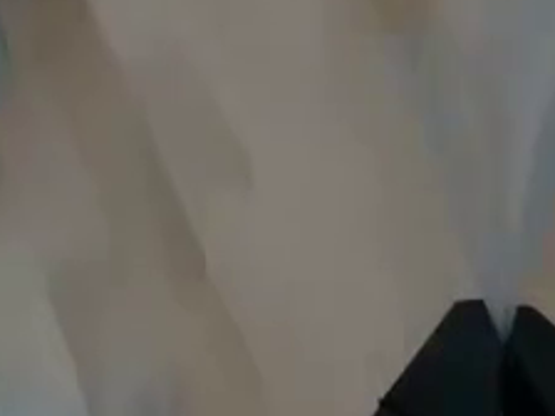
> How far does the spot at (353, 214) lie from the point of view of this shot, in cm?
Approximately 39.9 cm
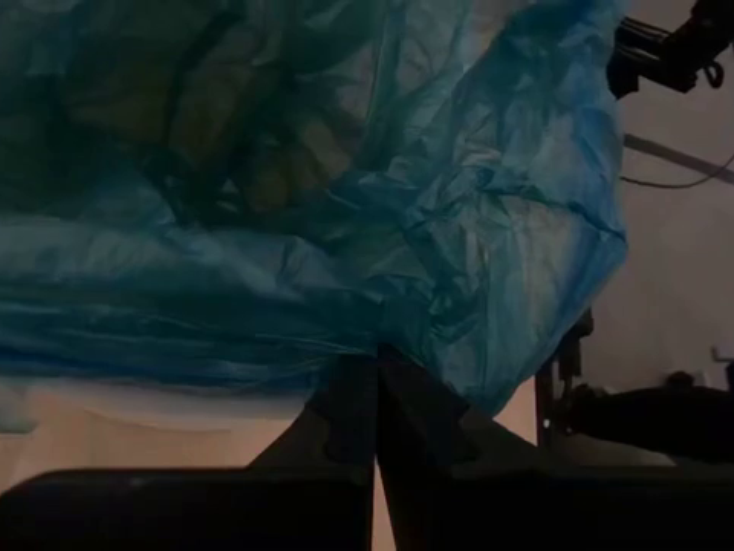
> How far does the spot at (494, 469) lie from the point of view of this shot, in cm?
Approximately 5.8 cm
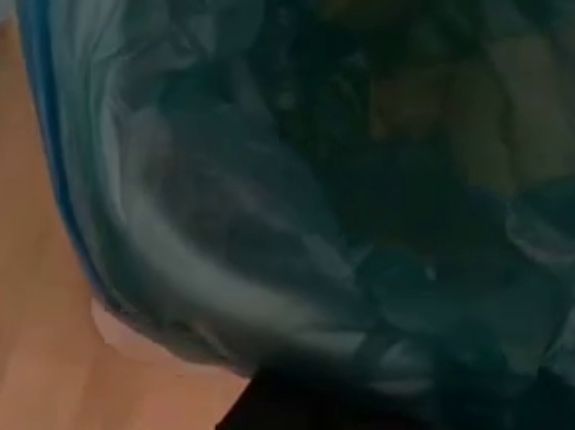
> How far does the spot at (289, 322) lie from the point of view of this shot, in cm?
Approximately 9.5 cm
